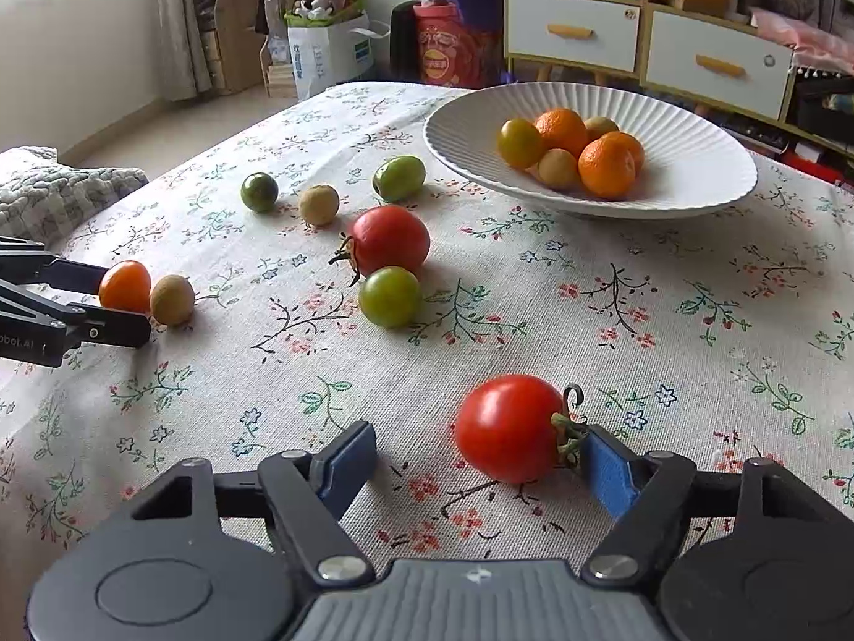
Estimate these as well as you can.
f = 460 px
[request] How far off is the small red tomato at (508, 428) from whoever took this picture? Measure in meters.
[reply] approx. 0.136 meters
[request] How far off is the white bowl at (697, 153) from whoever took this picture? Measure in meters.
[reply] approx. 0.271 meters
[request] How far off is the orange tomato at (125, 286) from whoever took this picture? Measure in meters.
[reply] approx. 0.203 meters
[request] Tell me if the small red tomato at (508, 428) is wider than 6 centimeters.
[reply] no
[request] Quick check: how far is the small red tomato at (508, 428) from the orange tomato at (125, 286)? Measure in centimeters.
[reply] approx. 22.4 centimeters
